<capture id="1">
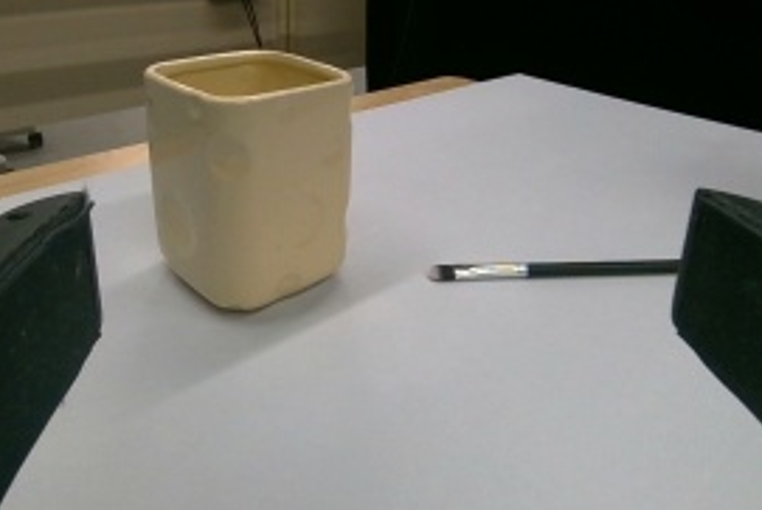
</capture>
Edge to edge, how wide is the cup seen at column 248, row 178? ~9.8 centimeters
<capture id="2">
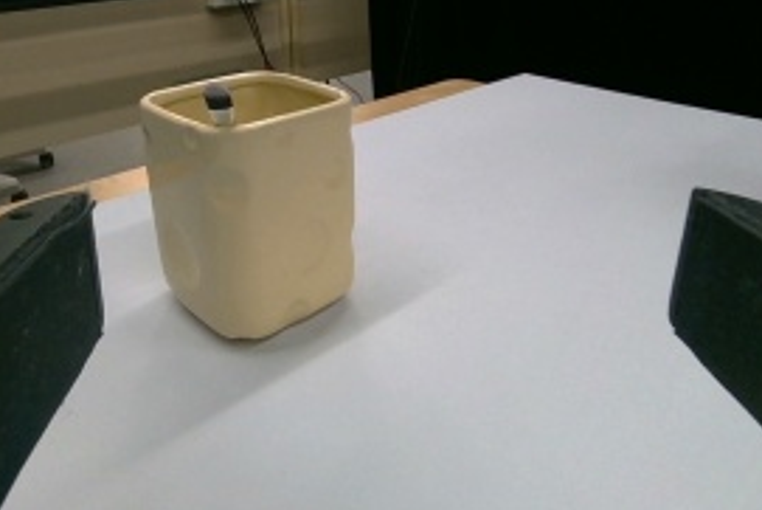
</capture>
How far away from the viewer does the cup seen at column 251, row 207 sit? ~26.0 centimeters
